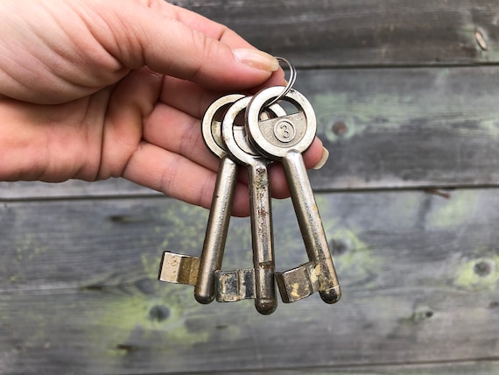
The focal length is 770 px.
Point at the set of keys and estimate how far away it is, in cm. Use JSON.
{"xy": [256, 158], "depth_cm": 27.9}
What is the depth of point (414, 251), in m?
0.372
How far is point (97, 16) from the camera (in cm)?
27.6
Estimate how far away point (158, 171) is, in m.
0.319
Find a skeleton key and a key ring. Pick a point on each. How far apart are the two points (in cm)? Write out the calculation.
Skeleton key: at (256, 218), depth ≈ 27.2 cm
Key ring: at (289, 81), depth ≈ 28.1 cm
Offset across the image ≈ 5.1 cm
Depth offset = 28.1 - 27.2 = 0.9 cm
Distance = √(offset across the image² + depth offset²) = √(5.1² + 0.9²) = 5.2 cm
